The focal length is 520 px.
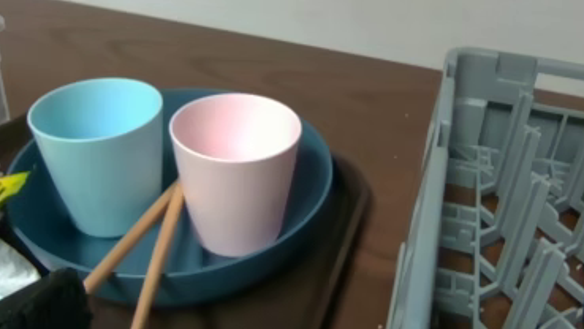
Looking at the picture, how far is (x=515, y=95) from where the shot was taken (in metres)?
0.38

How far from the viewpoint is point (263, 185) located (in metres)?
0.28

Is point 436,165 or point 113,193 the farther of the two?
point 113,193

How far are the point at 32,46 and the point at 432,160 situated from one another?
517 mm

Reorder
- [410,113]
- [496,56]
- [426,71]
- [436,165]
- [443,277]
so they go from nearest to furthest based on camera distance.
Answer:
1. [436,165]
2. [443,277]
3. [496,56]
4. [410,113]
5. [426,71]

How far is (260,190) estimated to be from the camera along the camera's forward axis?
0.930 ft

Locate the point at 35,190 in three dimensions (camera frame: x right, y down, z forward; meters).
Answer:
(-0.158, 0.016, 0.331)

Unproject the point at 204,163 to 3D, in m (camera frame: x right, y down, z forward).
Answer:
(-0.045, -0.001, 0.272)

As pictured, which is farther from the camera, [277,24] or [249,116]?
[277,24]

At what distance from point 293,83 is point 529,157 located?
11.02 inches

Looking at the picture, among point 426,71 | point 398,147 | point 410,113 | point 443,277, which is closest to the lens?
point 443,277

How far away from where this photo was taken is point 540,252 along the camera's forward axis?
22.4 cm

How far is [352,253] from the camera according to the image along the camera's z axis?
1.125 ft

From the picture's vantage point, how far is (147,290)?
0.26 m

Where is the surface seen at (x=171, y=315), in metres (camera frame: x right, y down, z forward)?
(-0.066, 0.084, 0.298)

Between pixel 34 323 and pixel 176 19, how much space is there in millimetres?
645

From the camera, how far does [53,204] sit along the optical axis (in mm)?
340

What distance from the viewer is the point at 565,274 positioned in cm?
31.5

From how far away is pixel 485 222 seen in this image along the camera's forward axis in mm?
359

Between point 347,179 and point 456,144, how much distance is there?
9.6 cm

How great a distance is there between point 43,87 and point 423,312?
1.546 feet

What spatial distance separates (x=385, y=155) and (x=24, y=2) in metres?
0.57

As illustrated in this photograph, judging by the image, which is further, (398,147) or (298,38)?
(298,38)
